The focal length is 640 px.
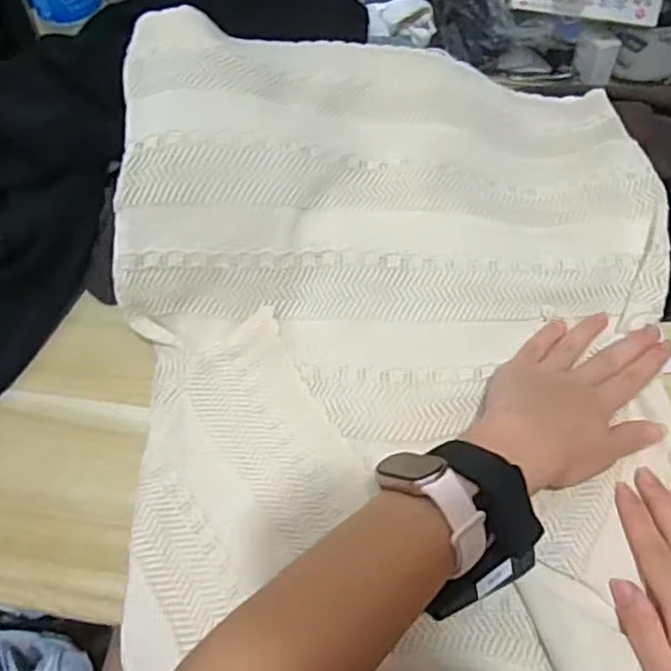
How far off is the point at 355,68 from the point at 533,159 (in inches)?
6.20

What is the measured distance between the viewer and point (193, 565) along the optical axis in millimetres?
386

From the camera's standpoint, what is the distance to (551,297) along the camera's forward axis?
45.0cm

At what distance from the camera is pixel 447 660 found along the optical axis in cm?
37.6

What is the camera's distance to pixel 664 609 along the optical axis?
350 millimetres

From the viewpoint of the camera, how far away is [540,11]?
0.541 metres

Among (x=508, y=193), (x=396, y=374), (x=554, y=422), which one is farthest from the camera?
(x=508, y=193)

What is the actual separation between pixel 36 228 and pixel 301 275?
0.649ft

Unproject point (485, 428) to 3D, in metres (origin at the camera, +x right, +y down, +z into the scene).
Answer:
(0.080, 0.048, 0.347)

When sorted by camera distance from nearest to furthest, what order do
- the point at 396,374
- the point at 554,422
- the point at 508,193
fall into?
the point at 554,422 → the point at 396,374 → the point at 508,193

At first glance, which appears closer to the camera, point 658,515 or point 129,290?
point 658,515

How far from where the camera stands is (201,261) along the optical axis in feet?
1.447

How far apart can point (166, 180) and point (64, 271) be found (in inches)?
4.70

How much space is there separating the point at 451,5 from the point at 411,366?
361mm

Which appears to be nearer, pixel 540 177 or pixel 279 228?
pixel 279 228

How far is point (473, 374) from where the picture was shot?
1.414ft

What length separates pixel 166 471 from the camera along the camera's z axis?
0.414 metres

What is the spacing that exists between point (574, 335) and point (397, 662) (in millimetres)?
235

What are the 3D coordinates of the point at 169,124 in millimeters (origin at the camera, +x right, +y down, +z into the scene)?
(-112, -144, 428)

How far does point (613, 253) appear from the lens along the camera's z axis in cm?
45.0

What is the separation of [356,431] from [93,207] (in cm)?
25.6

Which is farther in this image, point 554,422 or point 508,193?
point 508,193

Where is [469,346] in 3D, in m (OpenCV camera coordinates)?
(0.092, 0.006, 0.443)
